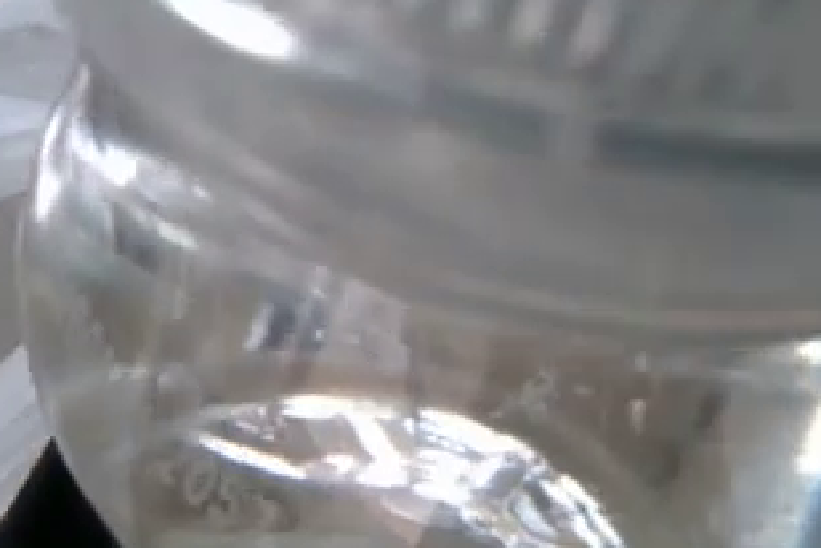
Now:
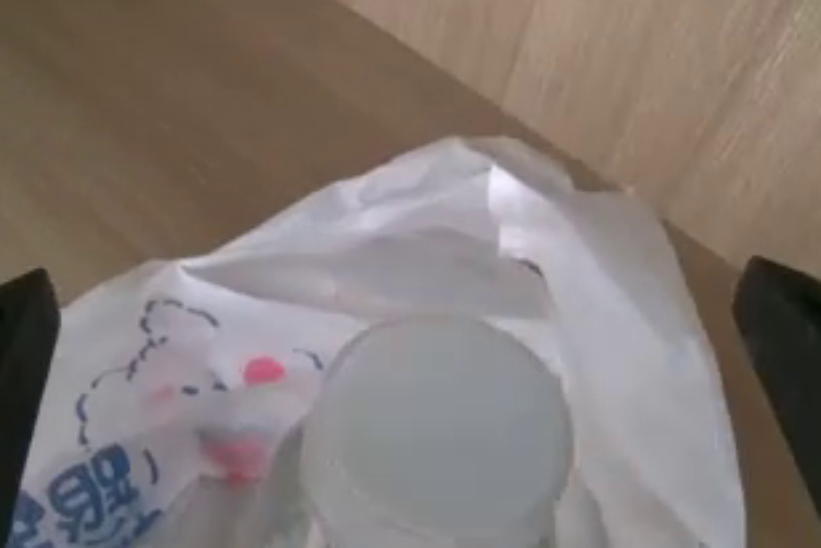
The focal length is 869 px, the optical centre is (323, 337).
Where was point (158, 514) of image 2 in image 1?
out of view
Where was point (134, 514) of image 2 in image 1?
out of view
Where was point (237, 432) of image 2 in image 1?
out of view
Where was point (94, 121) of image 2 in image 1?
out of view
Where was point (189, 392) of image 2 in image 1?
out of view
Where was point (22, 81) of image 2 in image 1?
out of view
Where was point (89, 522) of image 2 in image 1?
out of view
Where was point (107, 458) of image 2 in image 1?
out of view
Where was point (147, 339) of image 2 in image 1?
out of view
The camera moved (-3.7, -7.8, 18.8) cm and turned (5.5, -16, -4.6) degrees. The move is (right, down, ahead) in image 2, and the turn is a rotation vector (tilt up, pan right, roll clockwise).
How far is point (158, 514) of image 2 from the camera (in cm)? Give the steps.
Match in image 1: out of view, so can't triangulate
Estimated depth: about 30.6 cm
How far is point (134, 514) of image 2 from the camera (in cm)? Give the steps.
Match in image 1: out of view, so can't triangulate
Estimated depth: about 30.3 cm
